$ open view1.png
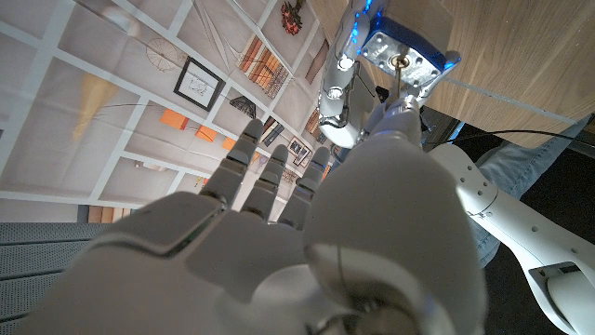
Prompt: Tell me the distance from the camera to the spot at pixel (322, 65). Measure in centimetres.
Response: 84.1

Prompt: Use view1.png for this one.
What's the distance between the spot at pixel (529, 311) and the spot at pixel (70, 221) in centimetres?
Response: 231.4

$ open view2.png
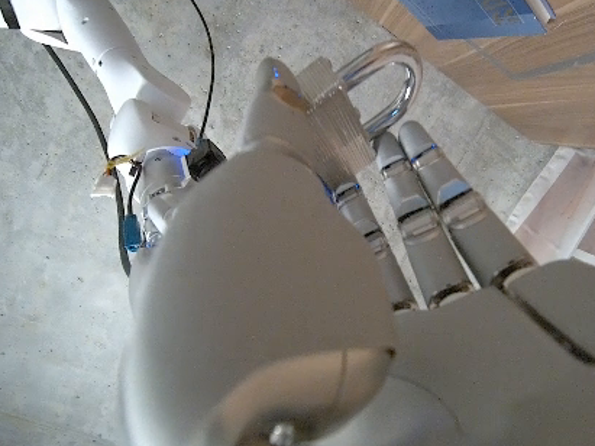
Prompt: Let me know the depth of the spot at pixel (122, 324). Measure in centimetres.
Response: 103.1

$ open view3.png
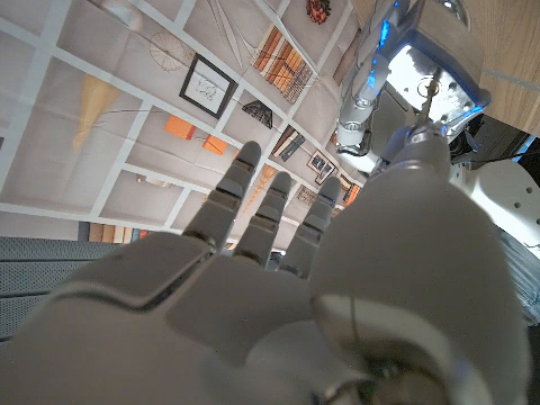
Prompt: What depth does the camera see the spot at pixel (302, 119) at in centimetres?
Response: 82.0

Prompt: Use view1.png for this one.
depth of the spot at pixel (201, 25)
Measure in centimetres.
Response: 51.1

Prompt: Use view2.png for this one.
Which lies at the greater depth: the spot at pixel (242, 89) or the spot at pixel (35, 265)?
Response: spot at pixel (35, 265)

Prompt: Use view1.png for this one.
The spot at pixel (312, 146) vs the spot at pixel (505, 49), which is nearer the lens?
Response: spot at pixel (505, 49)

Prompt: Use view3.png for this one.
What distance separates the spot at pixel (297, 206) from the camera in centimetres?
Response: 105.2

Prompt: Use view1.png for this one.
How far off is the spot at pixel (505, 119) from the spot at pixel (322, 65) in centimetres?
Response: 61.6

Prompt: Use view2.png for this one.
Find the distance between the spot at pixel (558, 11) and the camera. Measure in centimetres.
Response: 36.2

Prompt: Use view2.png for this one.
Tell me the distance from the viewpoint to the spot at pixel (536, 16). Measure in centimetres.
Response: 36.7

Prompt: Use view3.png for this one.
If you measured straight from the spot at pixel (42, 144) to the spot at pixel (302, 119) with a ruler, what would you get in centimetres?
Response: 61.9

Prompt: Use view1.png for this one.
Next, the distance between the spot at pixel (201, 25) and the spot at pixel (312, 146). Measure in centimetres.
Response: 66.5

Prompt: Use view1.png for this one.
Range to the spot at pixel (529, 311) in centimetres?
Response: 132.6

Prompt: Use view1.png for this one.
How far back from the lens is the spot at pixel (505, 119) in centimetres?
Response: 58.8

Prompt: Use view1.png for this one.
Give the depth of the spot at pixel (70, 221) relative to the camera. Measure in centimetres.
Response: 54.3

